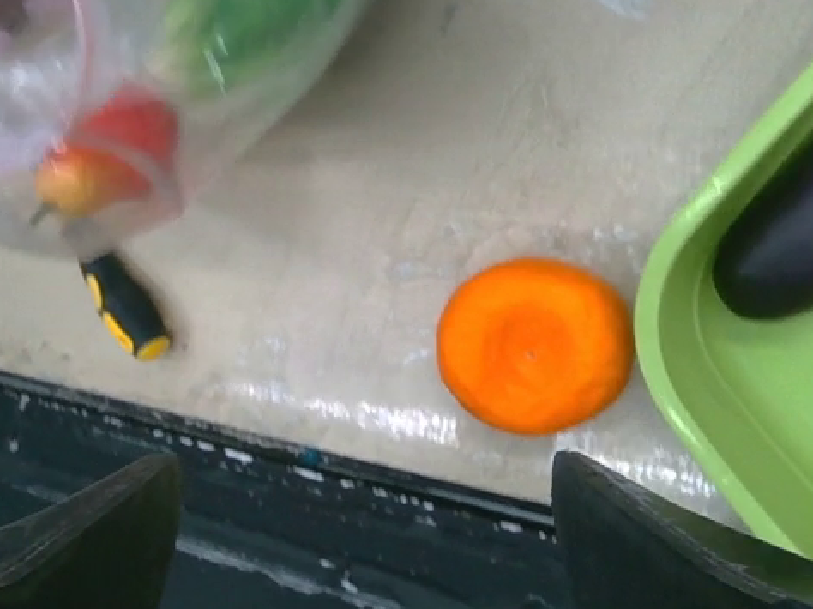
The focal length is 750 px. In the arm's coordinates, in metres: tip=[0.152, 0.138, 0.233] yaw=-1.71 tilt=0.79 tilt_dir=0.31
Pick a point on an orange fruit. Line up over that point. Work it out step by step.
Orange fruit: at (532, 345)
Going straight down, the gripper lands at: (533, 353)
Gap right in the picture ≈ 0.000 m
Gap up in the picture ≈ 0.003 m
Picture right, in the arm's axes = (cos(yaw), sin(yaw)) = (cos(-1.71), sin(-1.71)) = (-0.139, -0.990)
Picture up, in the arm's axes = (-sin(yaw), cos(yaw)) = (0.990, -0.139)
Move = gap right × picture right + gap up × picture up = 0.000 × (-0.139, -0.990) + 0.003 × (0.990, -0.139) = (0.003, 0.000) m
Goal = tip + move = (0.152, 0.138) + (0.003, 0.000) = (0.155, 0.138) m
Distance to move = √(0.003² + 0.000²) = 0.003 m
Lined up before the move (within 0.02 m)? 0.003 < 0.02, so yes
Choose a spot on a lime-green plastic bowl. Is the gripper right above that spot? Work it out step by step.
Lime-green plastic bowl: at (805, 402)
Going straight down, the gripper lands at: (533, 353)
Gap right in the picture ≈ 0.106 m
Gap up in the picture ≈ -0.021 m
Picture right, in the arm's axes = (cos(yaw), sin(yaw)) = (cos(-1.71), sin(-1.71)) = (-0.139, -0.990)
Picture up, in the arm's axes = (-sin(yaw), cos(yaw)) = (0.990, -0.139)
Move = gap right × picture right + gap up × picture up = 0.106 × (-0.139, -0.990) + (-0.021) × (0.990, -0.139) = (-0.036, -0.102) m
Goal = tip + move = (0.152, 0.138) + (-0.036, -0.102) = (0.116, 0.036) m
Distance to move = √((-0.036)² + (-0.102)²) = 0.108 m
Lined up (within 0.02 m)? 0.108 ≥ 0.02, so no
